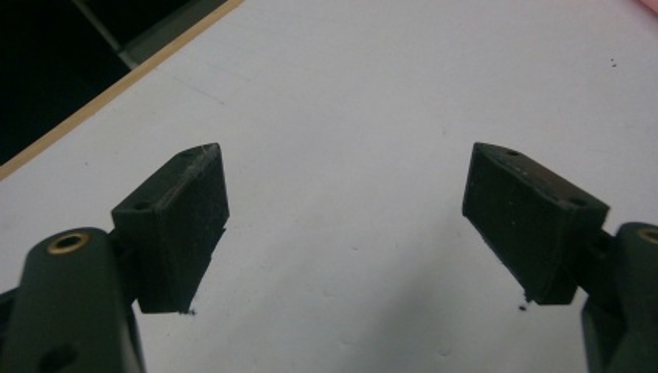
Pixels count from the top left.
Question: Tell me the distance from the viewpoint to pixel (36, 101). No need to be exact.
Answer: ~132 cm.

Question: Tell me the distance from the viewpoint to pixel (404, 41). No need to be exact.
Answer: ~24 cm.

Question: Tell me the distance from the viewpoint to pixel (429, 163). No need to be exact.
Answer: ~17 cm.

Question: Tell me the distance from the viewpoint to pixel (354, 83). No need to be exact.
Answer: ~23 cm.

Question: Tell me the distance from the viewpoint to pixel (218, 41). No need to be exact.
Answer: ~35 cm.

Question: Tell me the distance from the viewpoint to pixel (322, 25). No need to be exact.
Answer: ~30 cm.

